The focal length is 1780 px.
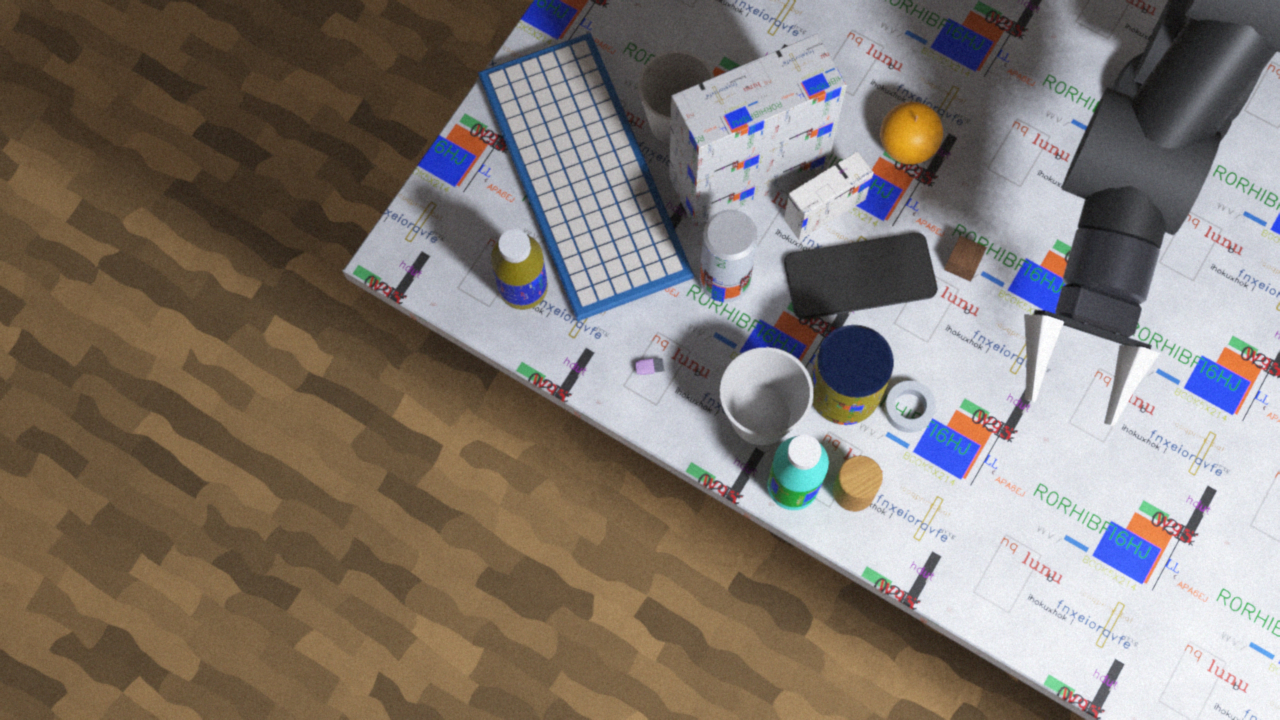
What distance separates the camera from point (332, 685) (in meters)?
2.607

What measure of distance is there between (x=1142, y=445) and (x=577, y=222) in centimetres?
62.1

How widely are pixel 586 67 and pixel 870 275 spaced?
0.379 metres

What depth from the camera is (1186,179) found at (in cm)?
152.2

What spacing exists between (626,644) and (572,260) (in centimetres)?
93.9

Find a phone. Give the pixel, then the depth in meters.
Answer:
(860, 275), 1.847 meters

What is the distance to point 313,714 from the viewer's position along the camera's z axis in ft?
8.514

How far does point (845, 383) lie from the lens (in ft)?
5.600

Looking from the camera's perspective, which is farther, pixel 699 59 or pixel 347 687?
pixel 347 687

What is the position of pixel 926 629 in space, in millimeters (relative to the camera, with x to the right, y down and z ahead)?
(423, 398, 2626)

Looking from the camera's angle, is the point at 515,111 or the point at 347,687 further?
the point at 347,687

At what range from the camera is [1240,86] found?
149.8 centimetres

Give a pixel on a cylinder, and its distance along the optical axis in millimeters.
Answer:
(857, 483), 1724 millimeters

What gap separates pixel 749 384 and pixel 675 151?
9.74 inches

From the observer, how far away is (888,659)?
8.575ft

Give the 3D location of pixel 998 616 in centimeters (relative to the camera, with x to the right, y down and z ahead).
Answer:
(35.3, 25.2, 175.0)

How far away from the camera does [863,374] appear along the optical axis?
5.608 feet

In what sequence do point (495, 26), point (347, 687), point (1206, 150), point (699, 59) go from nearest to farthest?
point (1206, 150) → point (699, 59) → point (347, 687) → point (495, 26)

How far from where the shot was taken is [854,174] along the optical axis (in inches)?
71.24
